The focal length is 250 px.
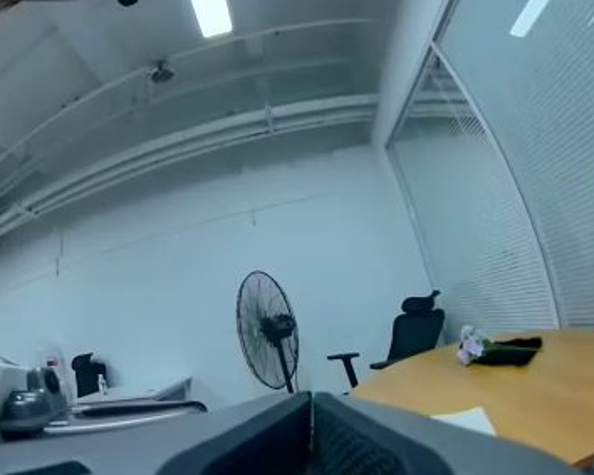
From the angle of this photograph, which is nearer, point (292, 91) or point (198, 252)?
point (198, 252)

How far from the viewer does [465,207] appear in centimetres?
135.5

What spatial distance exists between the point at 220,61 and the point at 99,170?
1575mm

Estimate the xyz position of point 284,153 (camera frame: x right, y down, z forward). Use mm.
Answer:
(-137, -885, 2622)

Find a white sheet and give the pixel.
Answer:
(462, 422)

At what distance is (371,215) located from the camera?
2.353 meters

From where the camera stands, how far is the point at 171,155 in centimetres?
220.6

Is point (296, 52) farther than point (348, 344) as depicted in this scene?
Yes

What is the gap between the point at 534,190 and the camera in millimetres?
831

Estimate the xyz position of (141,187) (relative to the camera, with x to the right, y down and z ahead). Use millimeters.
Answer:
(-1705, -578, 2569)

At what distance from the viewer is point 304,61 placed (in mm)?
2309

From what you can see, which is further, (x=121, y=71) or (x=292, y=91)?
(x=292, y=91)

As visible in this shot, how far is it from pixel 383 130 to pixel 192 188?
1.973m

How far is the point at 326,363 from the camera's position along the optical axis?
77.24 inches

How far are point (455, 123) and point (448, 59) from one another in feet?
1.242

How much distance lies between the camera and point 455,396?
0.553 m

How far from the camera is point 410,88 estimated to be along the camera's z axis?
1.595m

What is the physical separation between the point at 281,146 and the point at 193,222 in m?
1.191
